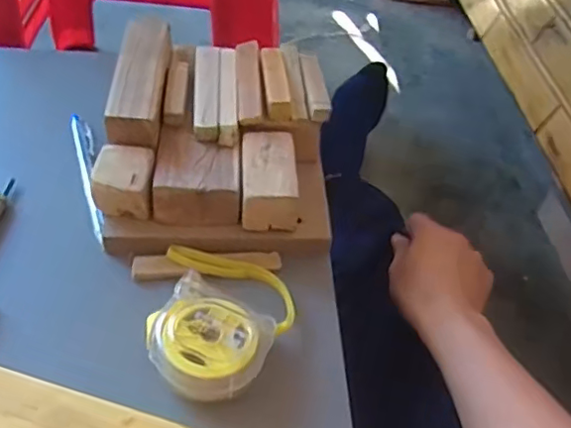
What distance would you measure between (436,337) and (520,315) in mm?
358

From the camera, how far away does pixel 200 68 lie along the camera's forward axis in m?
0.453

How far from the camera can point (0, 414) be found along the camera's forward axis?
0.312m

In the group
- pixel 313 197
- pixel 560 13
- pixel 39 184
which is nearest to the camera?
pixel 313 197

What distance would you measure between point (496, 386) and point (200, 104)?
275mm

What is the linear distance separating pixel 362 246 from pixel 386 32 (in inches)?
27.22

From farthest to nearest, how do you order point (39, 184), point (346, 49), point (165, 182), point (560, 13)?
1. point (346, 49)
2. point (560, 13)
3. point (39, 184)
4. point (165, 182)

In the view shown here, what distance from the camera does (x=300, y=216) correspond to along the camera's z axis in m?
0.417

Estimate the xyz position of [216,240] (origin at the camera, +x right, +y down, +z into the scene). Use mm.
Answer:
(-49, 19, 408)

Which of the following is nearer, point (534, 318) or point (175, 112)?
point (175, 112)

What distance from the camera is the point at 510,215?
838 millimetres

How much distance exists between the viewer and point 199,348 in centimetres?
33.1

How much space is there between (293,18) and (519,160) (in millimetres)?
565

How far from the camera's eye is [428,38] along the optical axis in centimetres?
116.1

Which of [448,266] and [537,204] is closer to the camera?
[448,266]

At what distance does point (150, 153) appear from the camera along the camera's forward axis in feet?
1.313

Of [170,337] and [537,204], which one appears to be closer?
[170,337]

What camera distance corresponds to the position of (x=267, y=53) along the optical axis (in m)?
0.463

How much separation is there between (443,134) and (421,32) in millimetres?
346

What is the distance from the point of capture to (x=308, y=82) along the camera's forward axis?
17.62 inches

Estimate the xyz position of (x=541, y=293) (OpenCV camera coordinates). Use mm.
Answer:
(323, 101, 724)

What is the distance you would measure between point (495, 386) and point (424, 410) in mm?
93

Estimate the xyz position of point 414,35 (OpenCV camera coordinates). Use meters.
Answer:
(0.261, -0.362, 1.164)
